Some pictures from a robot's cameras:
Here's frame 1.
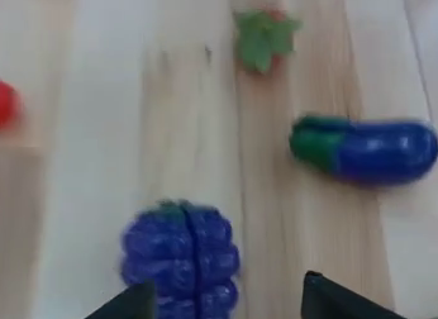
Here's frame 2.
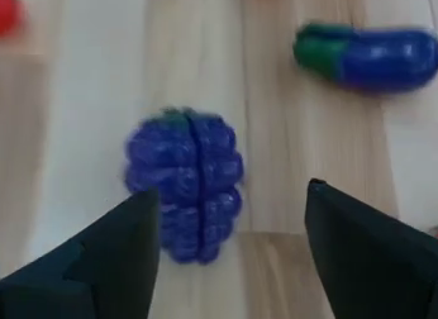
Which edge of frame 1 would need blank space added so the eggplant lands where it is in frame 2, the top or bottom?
bottom
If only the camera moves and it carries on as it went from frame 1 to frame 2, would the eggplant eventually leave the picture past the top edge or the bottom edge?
the top edge
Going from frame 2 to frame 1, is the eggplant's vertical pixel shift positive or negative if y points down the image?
positive
